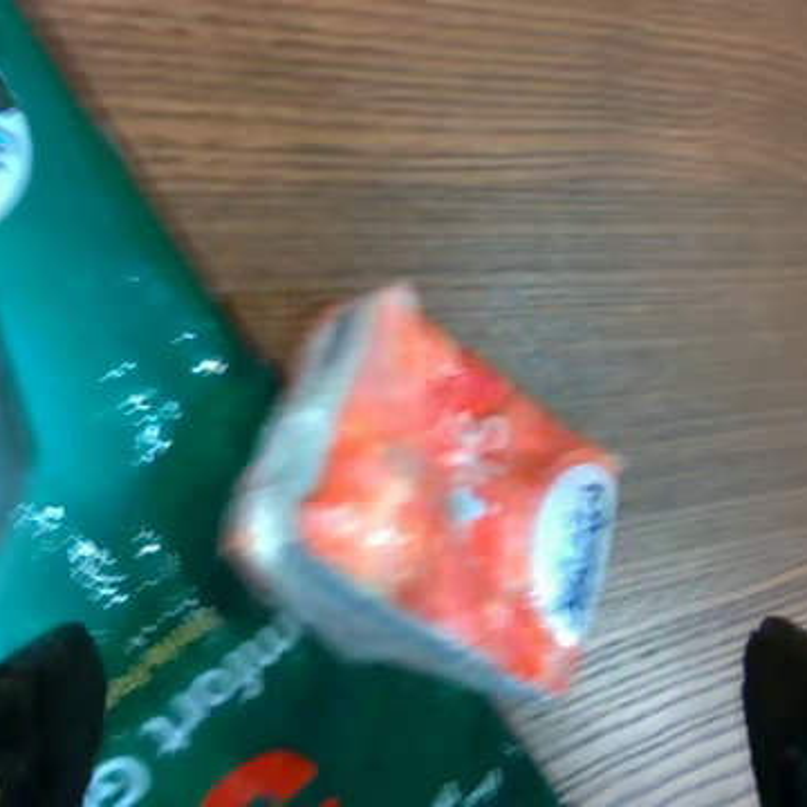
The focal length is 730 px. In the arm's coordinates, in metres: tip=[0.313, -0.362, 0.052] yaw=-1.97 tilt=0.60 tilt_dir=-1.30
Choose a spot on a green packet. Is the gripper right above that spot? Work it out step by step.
Green packet: at (45, 559)
Spot straight below the gripper: (350, 599)
Error right in the image ~ -0.043 m
Error up in the image ~ 0.006 m
Image right, in the arm's axes = (cos(yaw), sin(yaw)) = (cos(-1.97), sin(-1.97)) = (-0.389, -0.921)
Image up, in the arm's axes = (-sin(yaw), cos(yaw)) = (0.921, -0.389)
Move = error right * image right + error up * image up = -0.043 * (-0.389, -0.921) + 0.006 * (0.921, -0.389) = (0.022, 0.037) m
Target = tip + move = (0.313, -0.362) + (0.022, 0.037) = (0.335, -0.325) m
Length of the move = sqrt(0.022**2 + 0.037**2) = 0.043 m
Lined up (within 0.02 m)? 0.043 >= 0.02, so no
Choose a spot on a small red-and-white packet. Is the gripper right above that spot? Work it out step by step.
Small red-and-white packet: at (431, 532)
Spot straight below the gripper: (350, 599)
Error right in the image ~ 0.016 m
Error up in the image ~ 0.009 m
Image right, in the arm's axes = (cos(yaw), sin(yaw)) = (cos(-1.97), sin(-1.97)) = (-0.389, -0.921)
Image up, in the arm's axes = (-sin(yaw), cos(yaw)) = (0.921, -0.389)
Move = error right * image right + error up * image up = 0.016 * (-0.389, -0.921) + 0.009 * (0.921, -0.389) = (0.002, -0.018) m
Target = tip + move = (0.313, -0.362) + (0.002, -0.018) = (0.315, -0.380) m
Length of the move = sqrt(0.002**2 + (-0.018)**2) = 0.018 m
Lined up (within 0.02 m)? 0.018 < 0.02, so yes
